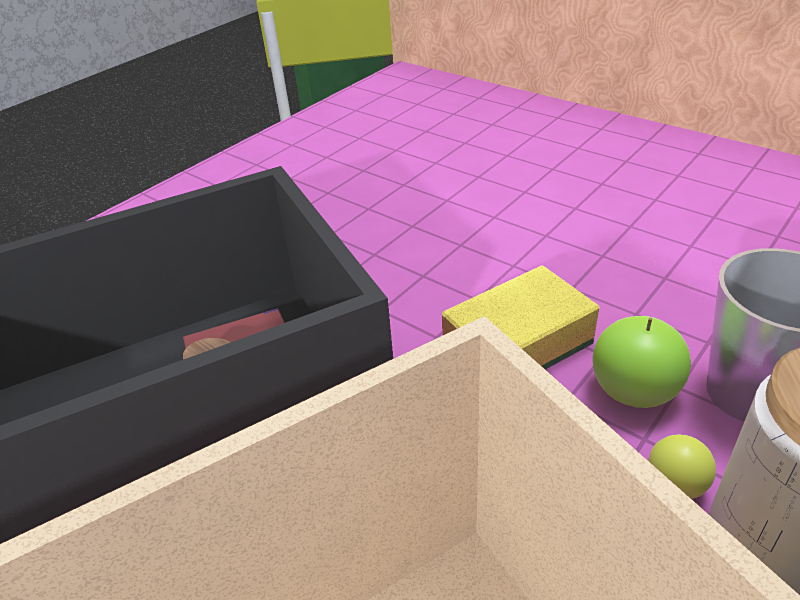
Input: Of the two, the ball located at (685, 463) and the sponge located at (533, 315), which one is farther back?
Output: the sponge
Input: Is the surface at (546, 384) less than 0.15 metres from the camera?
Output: no
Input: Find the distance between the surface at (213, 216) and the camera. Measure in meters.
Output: 0.545 metres
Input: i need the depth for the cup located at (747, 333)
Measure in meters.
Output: 0.428 metres
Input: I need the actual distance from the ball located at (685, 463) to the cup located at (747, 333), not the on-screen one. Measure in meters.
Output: 0.092 metres
